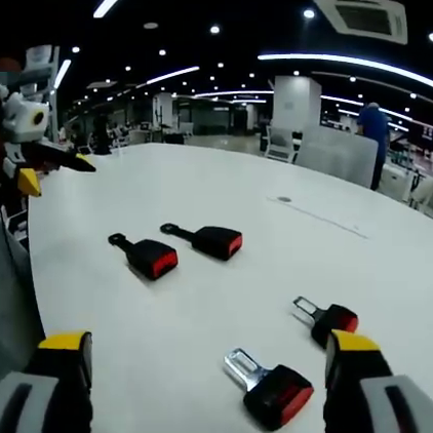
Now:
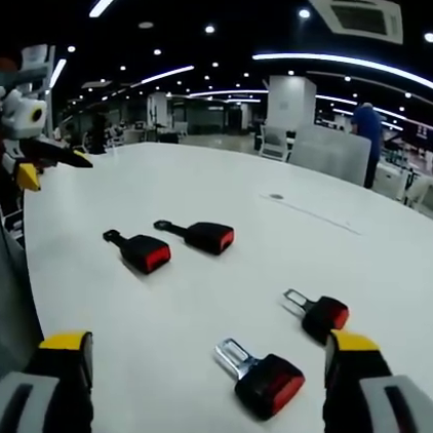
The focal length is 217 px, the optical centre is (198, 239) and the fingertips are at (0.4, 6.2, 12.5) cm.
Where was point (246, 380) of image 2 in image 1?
[255, 391]
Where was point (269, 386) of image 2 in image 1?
[278, 397]
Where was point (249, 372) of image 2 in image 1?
[259, 384]
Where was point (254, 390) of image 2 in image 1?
[263, 401]
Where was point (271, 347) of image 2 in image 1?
[279, 356]
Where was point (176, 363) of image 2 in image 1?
[183, 372]
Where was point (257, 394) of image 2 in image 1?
[265, 405]
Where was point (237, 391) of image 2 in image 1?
[245, 402]
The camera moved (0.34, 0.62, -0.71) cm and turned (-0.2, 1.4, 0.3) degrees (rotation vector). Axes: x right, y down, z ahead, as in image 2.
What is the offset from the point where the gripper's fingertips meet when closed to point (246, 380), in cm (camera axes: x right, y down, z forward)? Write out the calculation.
In image 1: (255, 391)
Lens distortion: too large to triangulate
Depth by eye ~ 14.6 cm
Right of the camera ~ 3.9 cm
Down from the camera ~ 11.5 cm
From the fingertips = (right, down, depth) - fingertips = (3.9, 11.5, 14.6) - (0.4, 6.2, 12.5) = (3.5, 5.3, 2.1) cm
Would closing now pinch that exact spot? no
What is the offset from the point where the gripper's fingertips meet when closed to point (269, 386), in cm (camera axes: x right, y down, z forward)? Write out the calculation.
In image 1: (278, 397)
Lens distortion: too large to triangulate
Depth by eye ~ 13.5 cm
Right of the camera ~ 5.6 cm
Down from the camera ~ 11.6 cm
From the fingertips = (right, down, depth) - fingertips = (5.6, 11.6, 13.5) - (0.4, 6.2, 12.5) = (5.2, 5.4, 1.0) cm
Would closing now pinch that exact spot? no
